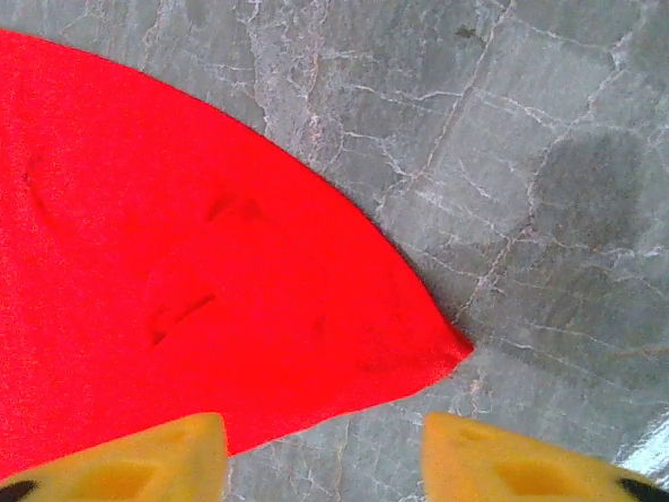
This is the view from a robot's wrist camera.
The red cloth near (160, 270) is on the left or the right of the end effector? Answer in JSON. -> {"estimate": "left"}
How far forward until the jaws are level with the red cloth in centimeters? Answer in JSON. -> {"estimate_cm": 9.8}
